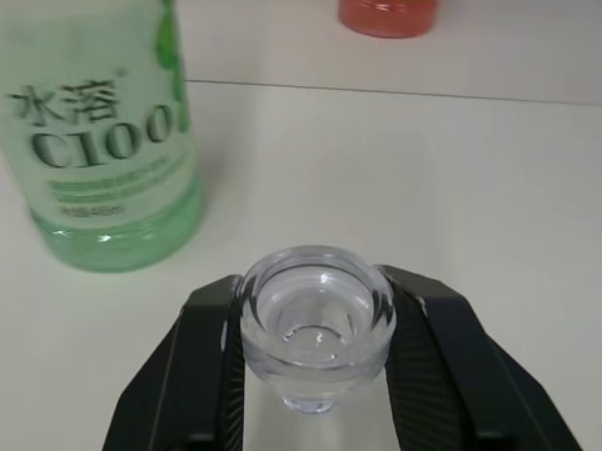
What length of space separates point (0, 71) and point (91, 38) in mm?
25

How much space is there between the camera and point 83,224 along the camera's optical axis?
0.15 meters

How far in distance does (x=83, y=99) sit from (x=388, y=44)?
229mm

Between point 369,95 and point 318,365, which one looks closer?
point 318,365

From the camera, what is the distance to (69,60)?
117mm

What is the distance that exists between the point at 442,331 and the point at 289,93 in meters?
0.21

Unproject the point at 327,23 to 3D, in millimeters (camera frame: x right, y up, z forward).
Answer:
(16, 130, 326)

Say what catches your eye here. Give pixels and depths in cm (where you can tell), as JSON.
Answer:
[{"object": "clear glass stopper", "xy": [316, 317]}, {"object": "green bottle", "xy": [86, 104], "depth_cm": 12.6}]

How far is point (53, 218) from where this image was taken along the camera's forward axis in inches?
5.86

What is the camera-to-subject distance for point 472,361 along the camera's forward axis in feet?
0.22

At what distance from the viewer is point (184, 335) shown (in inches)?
2.78

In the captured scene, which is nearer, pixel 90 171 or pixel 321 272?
pixel 321 272

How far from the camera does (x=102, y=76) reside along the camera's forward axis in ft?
0.41

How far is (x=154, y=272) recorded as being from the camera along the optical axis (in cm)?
16.9

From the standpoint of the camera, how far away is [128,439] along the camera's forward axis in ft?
0.19

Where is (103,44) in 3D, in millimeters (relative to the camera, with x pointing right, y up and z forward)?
(-49, 45, 119)

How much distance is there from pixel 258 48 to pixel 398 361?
0.25 meters

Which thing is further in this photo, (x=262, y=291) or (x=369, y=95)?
(x=369, y=95)
